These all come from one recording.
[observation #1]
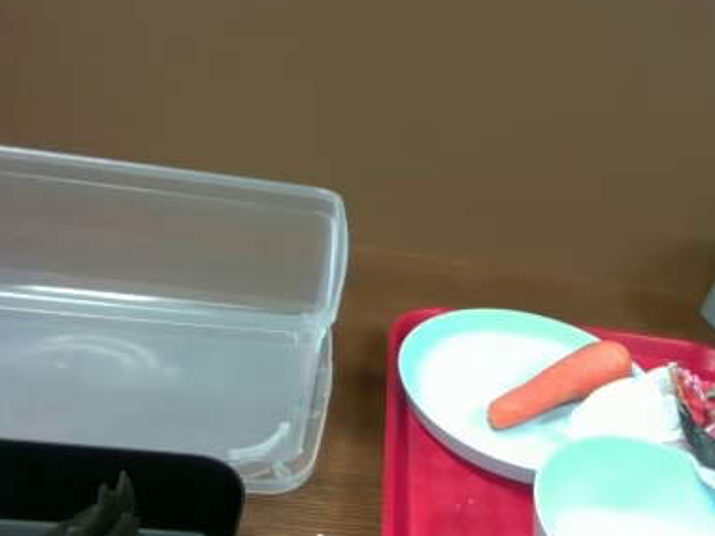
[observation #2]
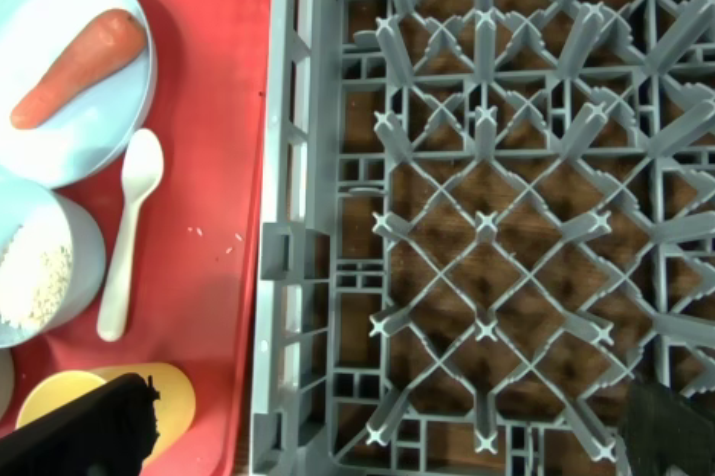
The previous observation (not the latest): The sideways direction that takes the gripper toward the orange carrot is right.
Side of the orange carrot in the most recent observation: left.
